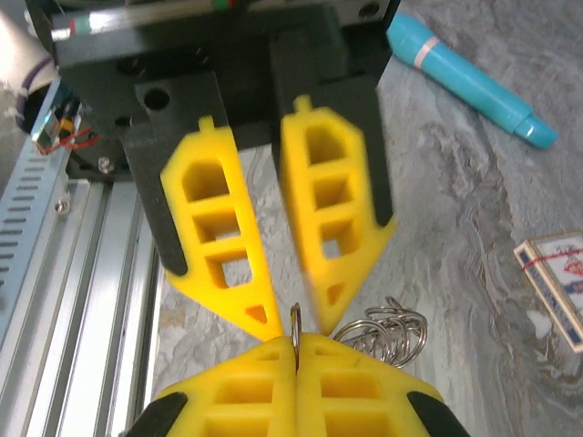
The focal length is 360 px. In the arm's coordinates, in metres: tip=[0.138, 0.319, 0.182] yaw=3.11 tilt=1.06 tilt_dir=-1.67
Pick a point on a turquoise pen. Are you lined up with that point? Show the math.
Turquoise pen: pixel (415, 45)
Going straight down, the gripper lands at: (270, 420)
Error right in the image ≈ 0.161 m
Error up in the image ≈ 0.378 m
Image right, in the arm's axes = (cos(yaw), sin(yaw)) = (cos(3.11), sin(3.11)) = (-1.000, 0.032)
Image up, in the arm's axes = (-sin(yaw), cos(yaw)) = (-0.032, -1.000)
Move = error right × image right + error up × image up = 0.161 × (-1.000, 0.032) + 0.378 × (-0.032, -1.000) = (-0.173, -0.373) m
Target = tip + move = (0.138, 0.319) + (-0.173, -0.373) = (-0.035, -0.054) m
Length of the move = √((-0.173)² + (-0.373)²) = 0.411 m
Lined up (within 0.02 m)? 0.411 ≥ 0.02, so no
